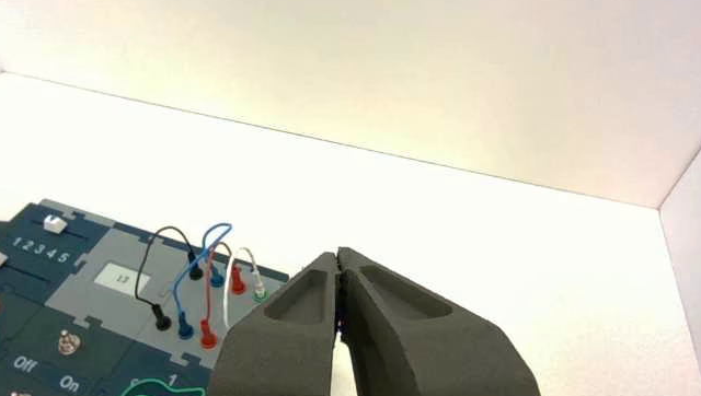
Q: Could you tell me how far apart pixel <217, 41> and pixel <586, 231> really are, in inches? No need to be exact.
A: 23
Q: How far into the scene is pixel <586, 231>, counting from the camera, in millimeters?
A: 658
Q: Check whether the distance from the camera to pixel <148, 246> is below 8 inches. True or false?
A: False
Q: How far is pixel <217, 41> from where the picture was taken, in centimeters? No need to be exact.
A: 68
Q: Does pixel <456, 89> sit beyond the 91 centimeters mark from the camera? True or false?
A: False
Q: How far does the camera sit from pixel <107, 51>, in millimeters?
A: 746
